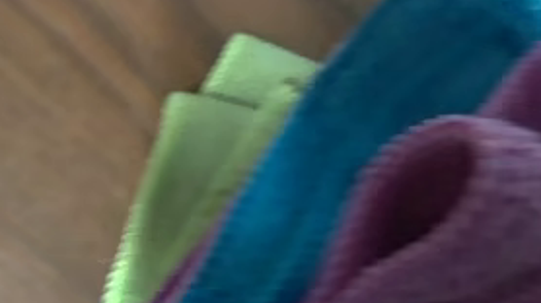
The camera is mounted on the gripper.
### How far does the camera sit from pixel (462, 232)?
That's 9.3 cm.

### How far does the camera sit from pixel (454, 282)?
That's 9.5 cm.

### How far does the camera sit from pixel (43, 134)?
That's 20.0 cm.

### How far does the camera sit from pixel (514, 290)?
That's 9.6 cm.

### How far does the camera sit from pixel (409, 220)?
That's 10.3 cm.

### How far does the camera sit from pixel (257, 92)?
That's 21.4 cm.

